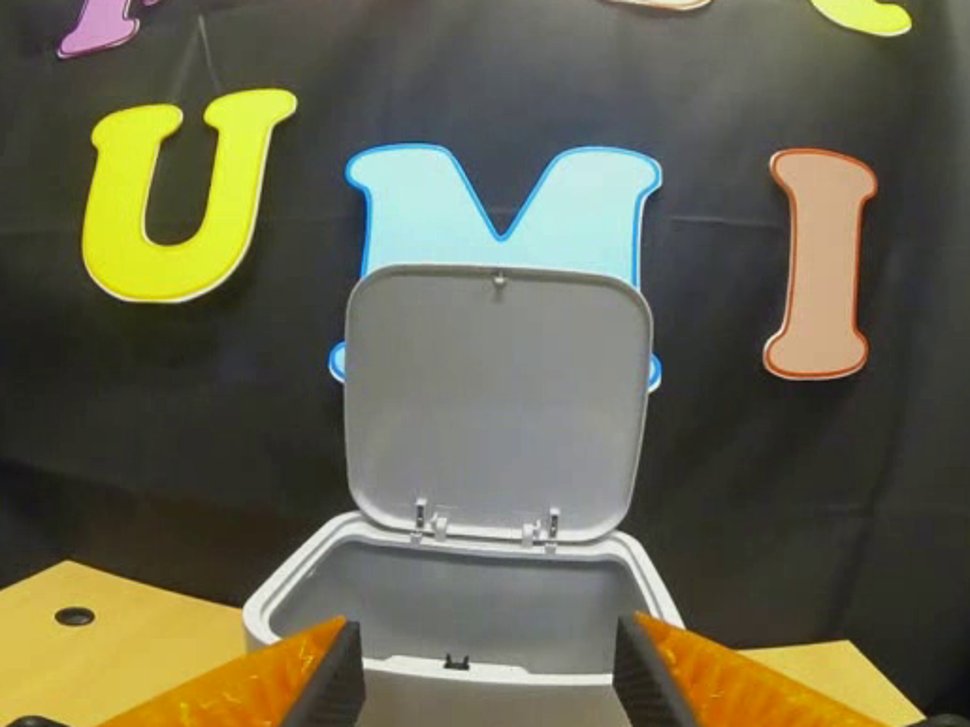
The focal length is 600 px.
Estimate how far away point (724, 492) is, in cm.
63.8
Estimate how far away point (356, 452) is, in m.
0.392
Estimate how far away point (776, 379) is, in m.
0.619
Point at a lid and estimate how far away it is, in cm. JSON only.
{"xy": [494, 387], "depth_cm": 37.4}
